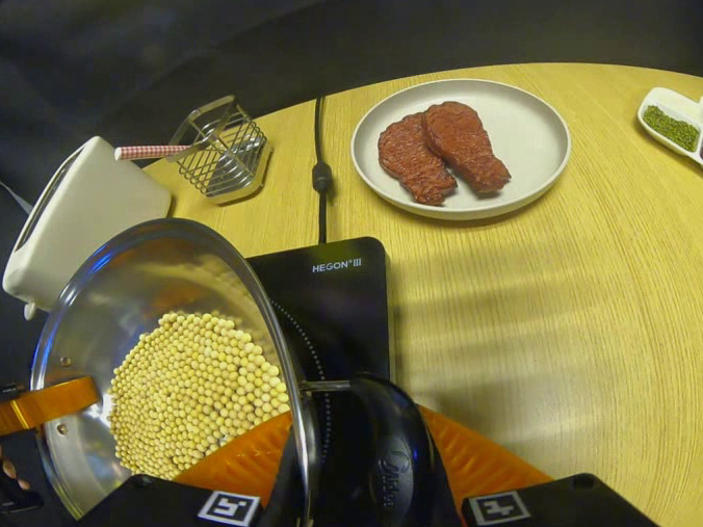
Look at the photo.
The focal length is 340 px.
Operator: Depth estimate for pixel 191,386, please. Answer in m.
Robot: 0.186m from the camera.
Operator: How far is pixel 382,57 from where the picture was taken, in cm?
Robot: Roughly 38.5cm from the viewpoint.
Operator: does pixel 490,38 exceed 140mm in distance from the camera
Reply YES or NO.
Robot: YES.
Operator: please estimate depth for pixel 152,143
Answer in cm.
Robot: Around 52.0cm.
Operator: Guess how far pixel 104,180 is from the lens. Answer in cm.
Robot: 29.0cm, roughly.
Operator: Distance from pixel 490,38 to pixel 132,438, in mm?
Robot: Best guess: 636mm.
